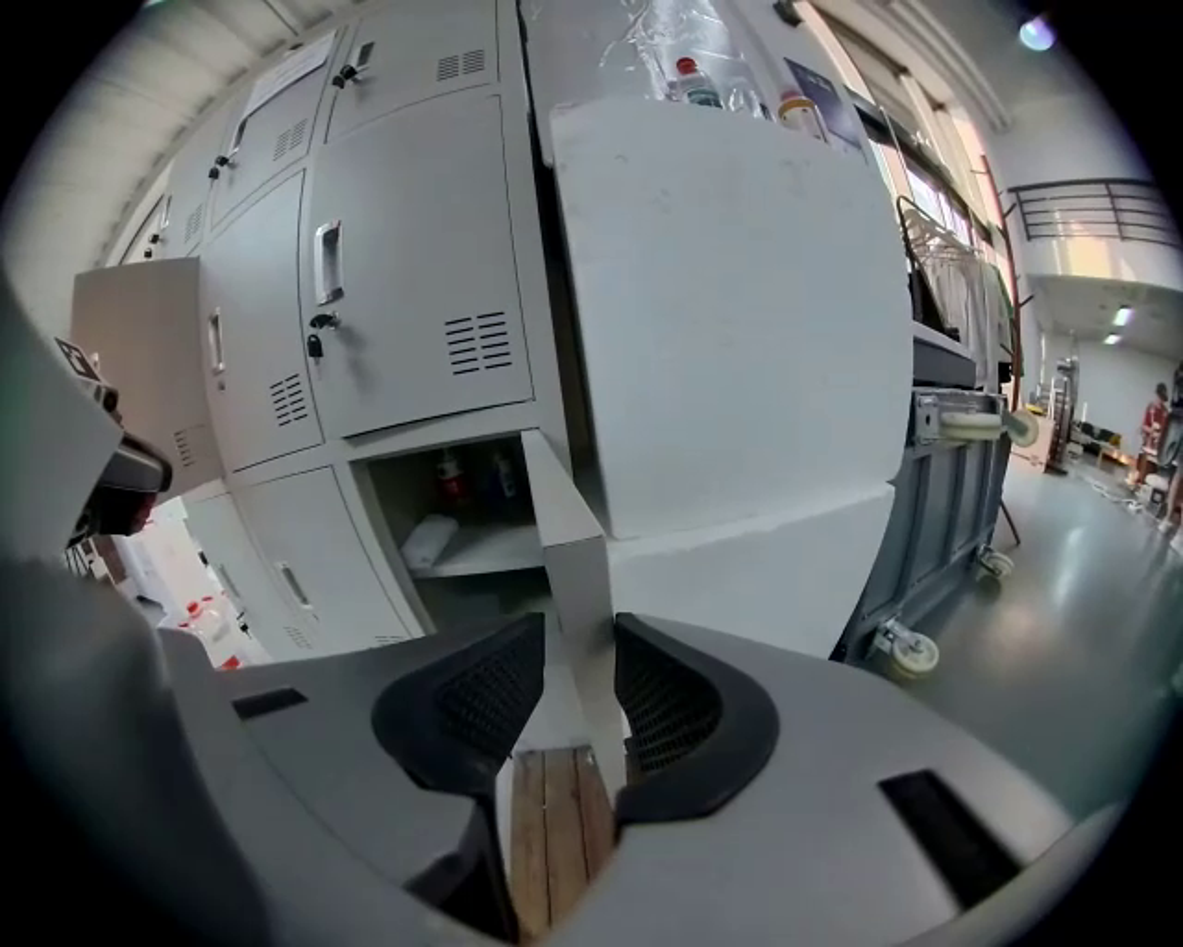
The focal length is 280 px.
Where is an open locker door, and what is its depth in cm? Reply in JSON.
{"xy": [555, 535], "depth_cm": 10.1}
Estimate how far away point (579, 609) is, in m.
0.10
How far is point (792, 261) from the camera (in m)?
0.22
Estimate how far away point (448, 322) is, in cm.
26.4
